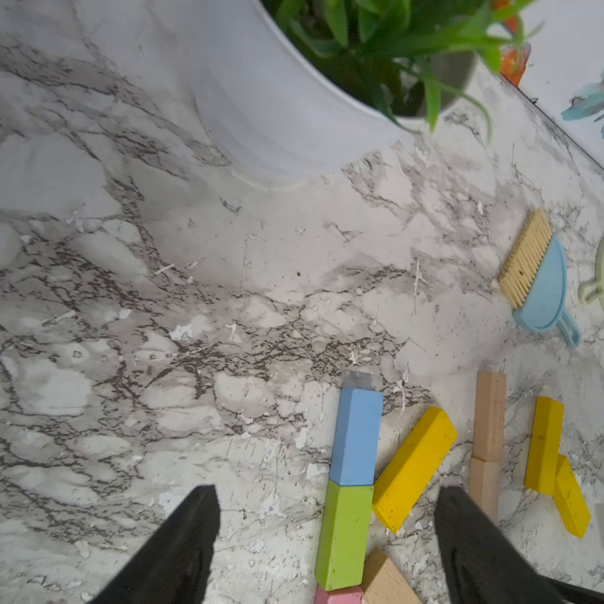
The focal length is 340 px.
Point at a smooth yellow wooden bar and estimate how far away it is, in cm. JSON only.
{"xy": [405, 476], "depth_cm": 25.4}
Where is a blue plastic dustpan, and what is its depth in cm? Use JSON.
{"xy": [539, 313], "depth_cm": 38.2}
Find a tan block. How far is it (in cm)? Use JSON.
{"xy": [489, 395], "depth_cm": 31.4}
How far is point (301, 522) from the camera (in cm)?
22.7
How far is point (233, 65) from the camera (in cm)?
12.7
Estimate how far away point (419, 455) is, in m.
0.261
